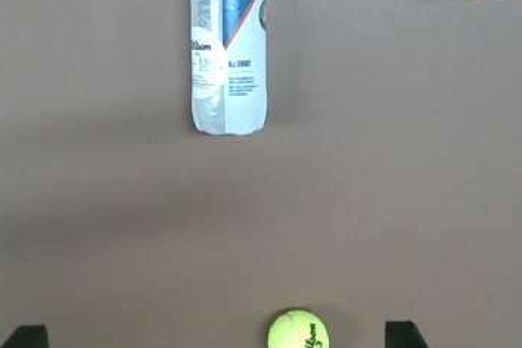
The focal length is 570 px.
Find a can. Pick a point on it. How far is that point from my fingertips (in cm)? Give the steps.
Where the fingertips would meet: pixel (218, 331), depth ≈ 16.4 cm
Can: pixel (229, 22), depth ≈ 52.4 cm
Forward = object depth - fingertip depth = 52.4 - 16.4 = 36.0 cm
Right of the fingertips ≈ -1.4 cm
Down from the fingertips ≈ -15.2 cm
Total distance = sqrt(forward^2 + right^2 + down^2) = sqrt(36.0^2 + (-1.4)^2 + (-15.2)^2) = 39.1 cm
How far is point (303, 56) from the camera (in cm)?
60.3
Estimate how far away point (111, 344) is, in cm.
66.1
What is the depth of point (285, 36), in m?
0.599
